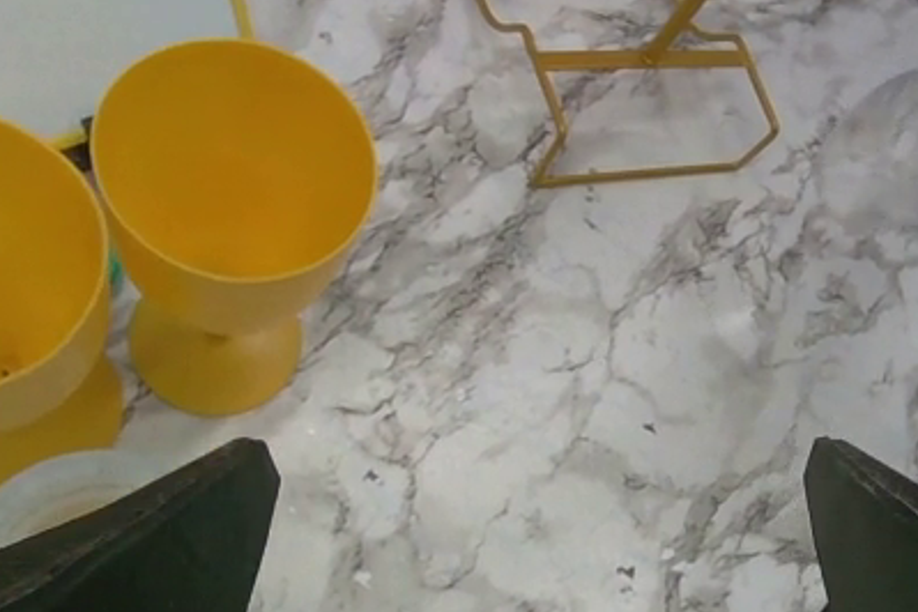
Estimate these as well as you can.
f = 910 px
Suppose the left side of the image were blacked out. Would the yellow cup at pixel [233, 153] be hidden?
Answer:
Yes.
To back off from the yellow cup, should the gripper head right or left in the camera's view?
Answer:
Right.
